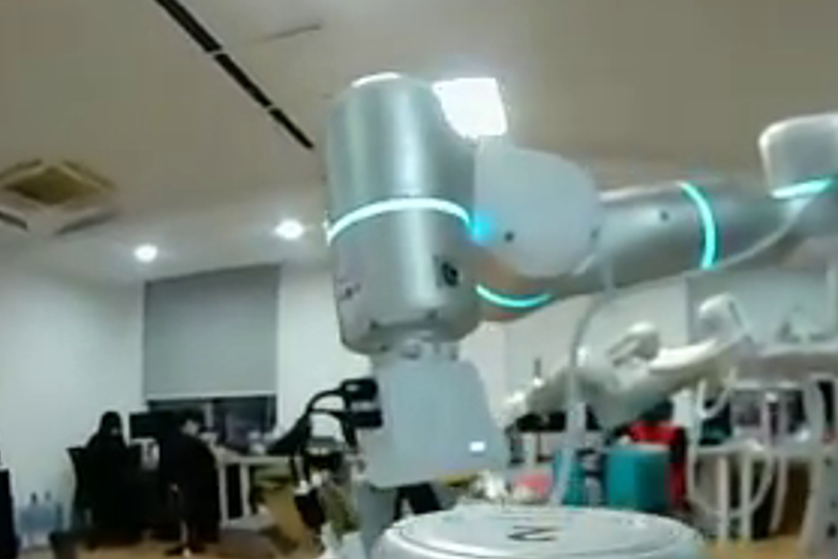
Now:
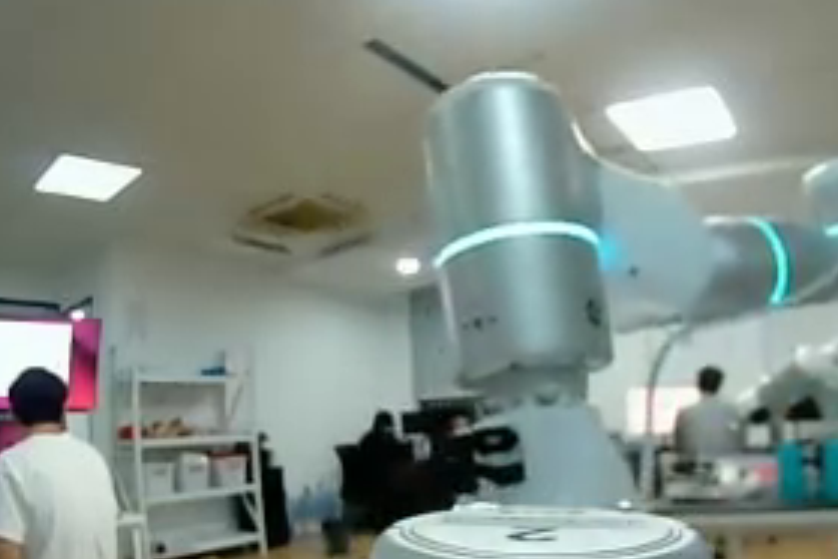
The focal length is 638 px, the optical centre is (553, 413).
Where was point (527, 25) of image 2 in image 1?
out of view
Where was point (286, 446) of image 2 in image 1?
[13, 447]
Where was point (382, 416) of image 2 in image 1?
[110, 417]
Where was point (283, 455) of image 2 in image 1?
[10, 457]
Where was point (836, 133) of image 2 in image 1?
[616, 137]
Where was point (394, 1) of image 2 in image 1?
out of view
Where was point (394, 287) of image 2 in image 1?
[131, 275]
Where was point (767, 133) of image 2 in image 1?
[539, 133]
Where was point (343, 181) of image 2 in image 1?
[95, 149]
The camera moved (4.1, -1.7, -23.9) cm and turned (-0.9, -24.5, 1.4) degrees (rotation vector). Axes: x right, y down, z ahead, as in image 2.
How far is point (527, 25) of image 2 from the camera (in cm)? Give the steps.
In image 1: out of view, so can't triangulate
Depth ≈ 230.6 cm
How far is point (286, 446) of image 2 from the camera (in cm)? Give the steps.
In image 1: (13, 447)
Lens distortion: too large to triangulate
Depth ≈ 535.2 cm
